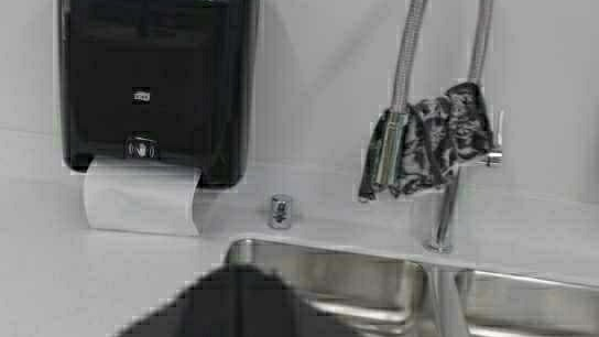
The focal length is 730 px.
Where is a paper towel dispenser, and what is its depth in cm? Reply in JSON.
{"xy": [156, 44], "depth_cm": 109.3}
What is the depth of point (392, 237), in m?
1.315
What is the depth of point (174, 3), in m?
1.067
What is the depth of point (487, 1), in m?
1.090
